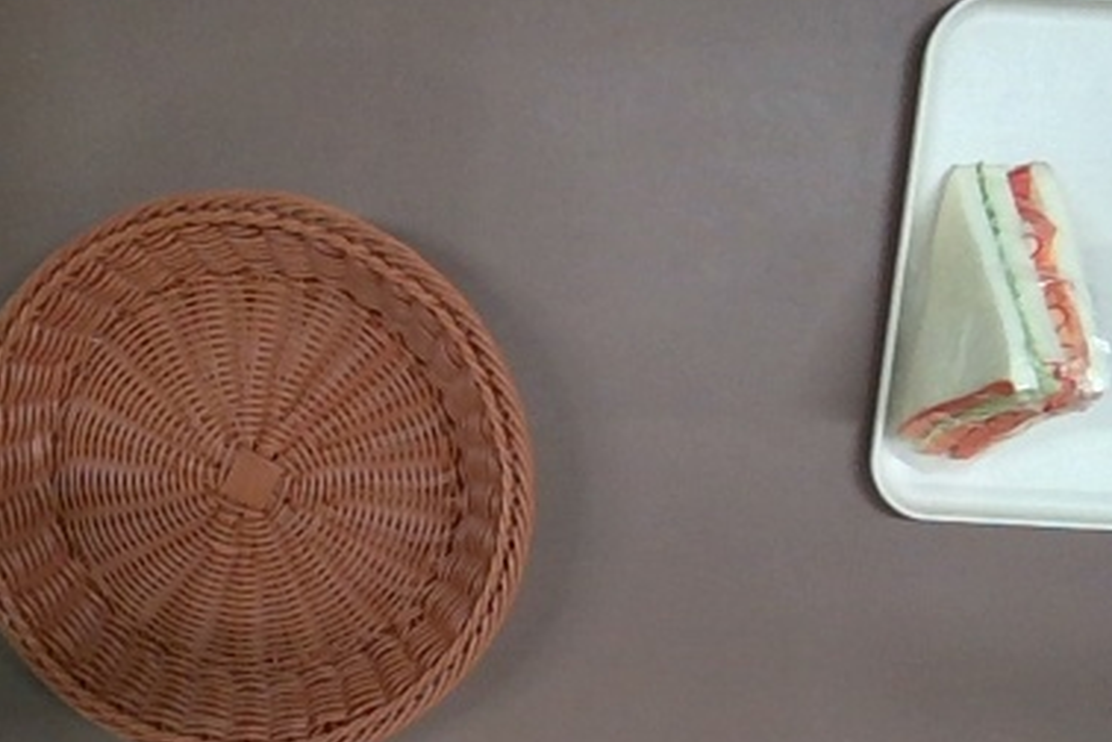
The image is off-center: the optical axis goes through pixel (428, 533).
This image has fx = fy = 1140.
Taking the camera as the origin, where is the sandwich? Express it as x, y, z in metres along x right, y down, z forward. [0.261, -0.084, 0.521]
